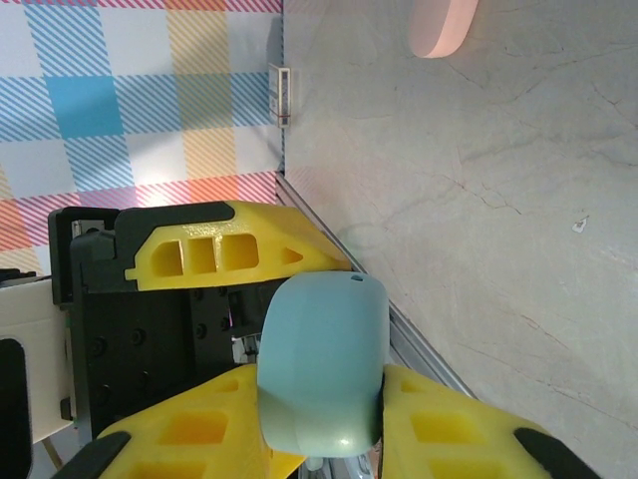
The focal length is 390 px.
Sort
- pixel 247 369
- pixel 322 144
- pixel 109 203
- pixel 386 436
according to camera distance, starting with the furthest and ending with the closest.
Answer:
pixel 109 203 → pixel 322 144 → pixel 247 369 → pixel 386 436

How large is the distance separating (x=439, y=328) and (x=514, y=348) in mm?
81

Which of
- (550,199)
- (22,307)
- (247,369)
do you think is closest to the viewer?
(247,369)

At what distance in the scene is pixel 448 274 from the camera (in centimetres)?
31.4

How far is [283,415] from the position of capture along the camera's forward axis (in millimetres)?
78

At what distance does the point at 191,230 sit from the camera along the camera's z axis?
4.73 inches

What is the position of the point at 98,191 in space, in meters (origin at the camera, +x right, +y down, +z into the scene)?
(-0.356, -0.082, 0.642)

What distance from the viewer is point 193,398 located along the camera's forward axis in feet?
0.24

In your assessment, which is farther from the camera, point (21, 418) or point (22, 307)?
point (22, 307)

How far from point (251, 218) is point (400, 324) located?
0.32 m

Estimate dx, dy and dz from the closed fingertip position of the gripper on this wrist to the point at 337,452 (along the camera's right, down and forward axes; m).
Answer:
(0.003, 0.008, -0.013)

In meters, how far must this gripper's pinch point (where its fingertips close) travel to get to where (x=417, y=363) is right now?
0.31

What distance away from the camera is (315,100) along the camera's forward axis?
509 millimetres

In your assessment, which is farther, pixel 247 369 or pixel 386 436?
pixel 247 369

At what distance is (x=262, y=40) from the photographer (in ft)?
2.06

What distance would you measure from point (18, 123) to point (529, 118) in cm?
65.3

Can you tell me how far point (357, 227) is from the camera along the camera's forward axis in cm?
45.6

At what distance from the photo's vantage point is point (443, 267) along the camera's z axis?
12.52 inches

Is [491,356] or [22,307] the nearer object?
[22,307]

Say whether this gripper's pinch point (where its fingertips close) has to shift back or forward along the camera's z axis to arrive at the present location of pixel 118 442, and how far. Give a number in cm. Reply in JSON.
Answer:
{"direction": "back", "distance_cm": 3.3}

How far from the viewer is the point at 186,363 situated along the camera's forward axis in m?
0.16

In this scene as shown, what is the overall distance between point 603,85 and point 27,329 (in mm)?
259

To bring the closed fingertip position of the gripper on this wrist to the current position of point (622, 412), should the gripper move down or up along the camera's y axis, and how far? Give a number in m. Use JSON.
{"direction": "down", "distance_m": 0.053}

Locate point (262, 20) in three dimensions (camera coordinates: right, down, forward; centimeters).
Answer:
(-8.2, -34.8, 61.5)

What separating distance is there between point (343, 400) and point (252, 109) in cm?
65.9

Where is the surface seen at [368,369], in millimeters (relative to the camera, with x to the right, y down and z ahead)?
(11, 26, 80)

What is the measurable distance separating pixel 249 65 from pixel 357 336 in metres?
0.65
